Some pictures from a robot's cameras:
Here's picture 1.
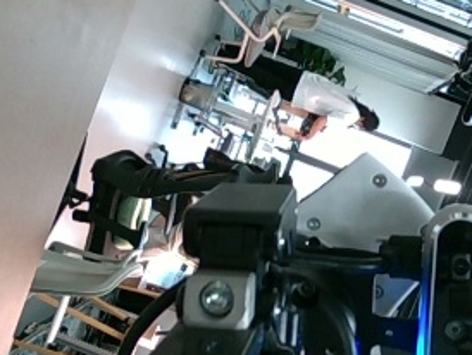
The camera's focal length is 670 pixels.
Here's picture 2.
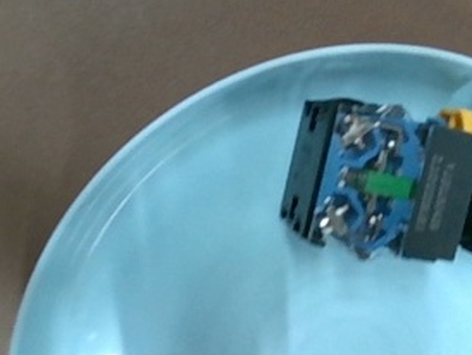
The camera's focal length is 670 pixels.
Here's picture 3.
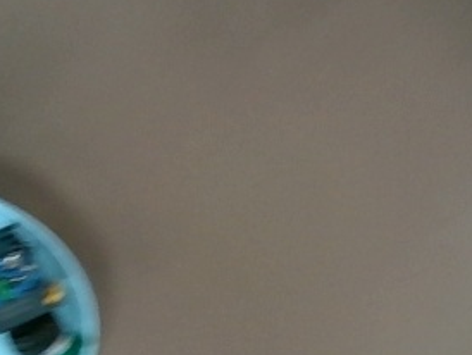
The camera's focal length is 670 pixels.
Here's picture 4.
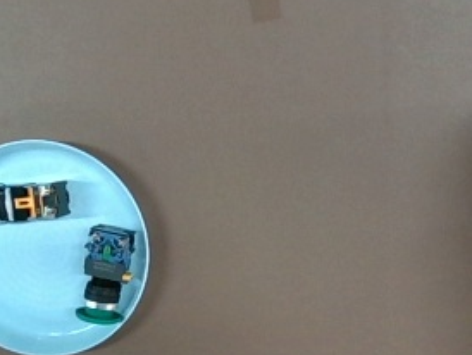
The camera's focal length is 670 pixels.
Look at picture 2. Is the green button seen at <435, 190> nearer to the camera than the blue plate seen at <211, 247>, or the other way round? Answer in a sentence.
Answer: In the depth comparison of the blue plate seen at <211, 247> and the green button seen at <435, 190>, the closer one is the green button.
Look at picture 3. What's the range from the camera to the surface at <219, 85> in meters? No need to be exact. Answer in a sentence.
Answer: Seen from the camera, the surface at <219, 85> lies at a depth of 0.34 m.
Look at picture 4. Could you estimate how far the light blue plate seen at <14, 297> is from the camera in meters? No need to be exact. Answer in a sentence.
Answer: The light blue plate seen at <14, 297> sits 0.58 m from the camera.
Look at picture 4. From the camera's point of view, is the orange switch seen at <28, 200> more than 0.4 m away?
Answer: Yep.
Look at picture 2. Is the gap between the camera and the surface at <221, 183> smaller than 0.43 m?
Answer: Yep.
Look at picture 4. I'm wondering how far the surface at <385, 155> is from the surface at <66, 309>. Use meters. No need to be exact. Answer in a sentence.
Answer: The surface at <66, 309> and the surface at <385, 155> sit about 0.30 m from each other.
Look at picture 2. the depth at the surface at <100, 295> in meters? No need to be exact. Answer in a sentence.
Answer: Along the camera's viewing axis, the surface at <100, 295> is 0.18 m out.
